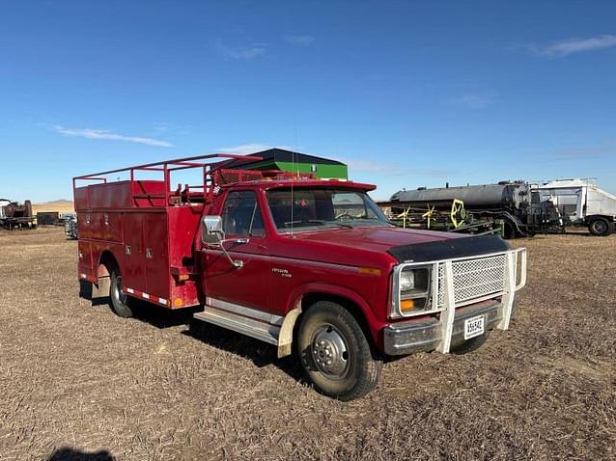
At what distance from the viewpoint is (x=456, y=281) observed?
169 inches

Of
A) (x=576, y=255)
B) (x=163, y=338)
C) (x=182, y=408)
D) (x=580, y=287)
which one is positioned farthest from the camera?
(x=576, y=255)

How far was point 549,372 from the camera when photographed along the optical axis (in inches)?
195

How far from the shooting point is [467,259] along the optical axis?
432 centimetres

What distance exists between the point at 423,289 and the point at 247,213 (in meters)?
2.18

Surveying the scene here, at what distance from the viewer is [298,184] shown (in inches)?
208

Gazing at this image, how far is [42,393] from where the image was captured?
4.77 metres

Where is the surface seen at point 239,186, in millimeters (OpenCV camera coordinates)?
(-772, -498, 5566)

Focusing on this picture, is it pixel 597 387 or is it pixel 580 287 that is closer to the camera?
pixel 597 387

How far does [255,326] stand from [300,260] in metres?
1.03

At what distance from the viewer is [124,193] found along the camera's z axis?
292 inches

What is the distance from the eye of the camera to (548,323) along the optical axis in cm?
686

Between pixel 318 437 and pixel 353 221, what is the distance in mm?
2459

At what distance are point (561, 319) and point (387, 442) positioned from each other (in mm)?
4611

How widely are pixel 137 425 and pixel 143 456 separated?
1.71ft

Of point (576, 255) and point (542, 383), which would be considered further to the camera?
point (576, 255)

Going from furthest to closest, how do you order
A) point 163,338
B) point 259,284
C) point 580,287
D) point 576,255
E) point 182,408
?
point 576,255, point 580,287, point 163,338, point 259,284, point 182,408

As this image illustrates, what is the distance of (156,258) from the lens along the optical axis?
256 inches

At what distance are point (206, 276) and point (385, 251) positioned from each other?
2.76 m

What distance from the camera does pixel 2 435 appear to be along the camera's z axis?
12.9 feet

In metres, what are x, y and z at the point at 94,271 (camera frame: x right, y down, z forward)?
(-3.70, 0.71, 8.50)

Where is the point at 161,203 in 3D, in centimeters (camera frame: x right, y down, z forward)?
(-230, -42, 772)

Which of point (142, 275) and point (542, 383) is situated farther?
point (142, 275)
